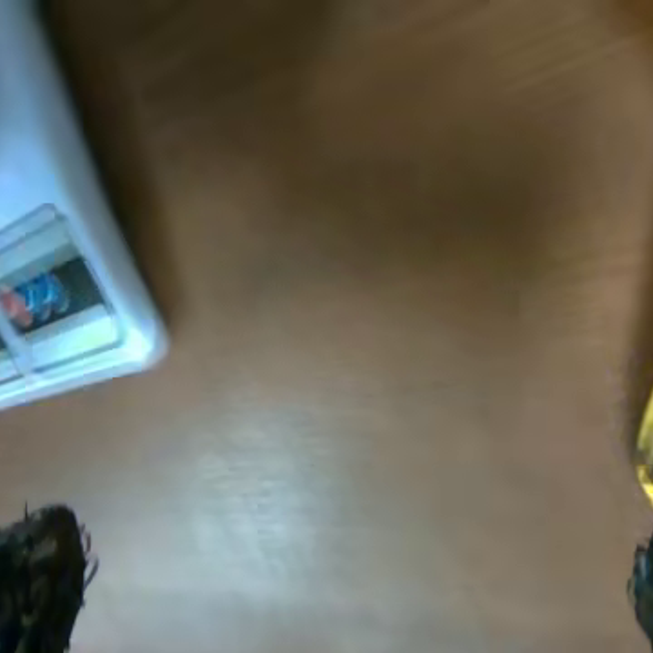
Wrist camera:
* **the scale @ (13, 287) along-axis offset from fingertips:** 5.8 in
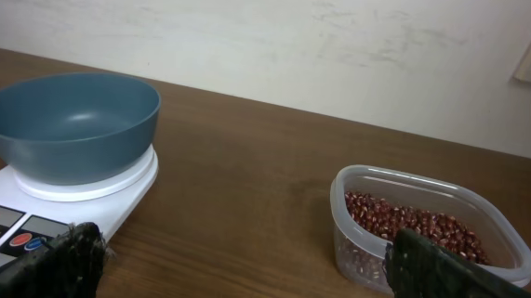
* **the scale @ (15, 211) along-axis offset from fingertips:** 5.9 in
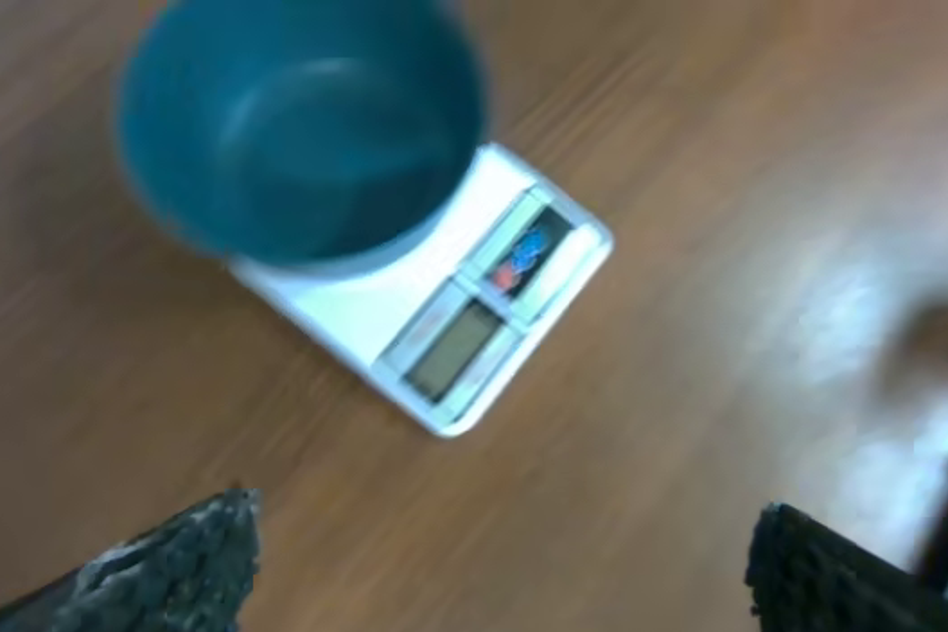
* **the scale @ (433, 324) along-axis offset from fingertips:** 8.8 in
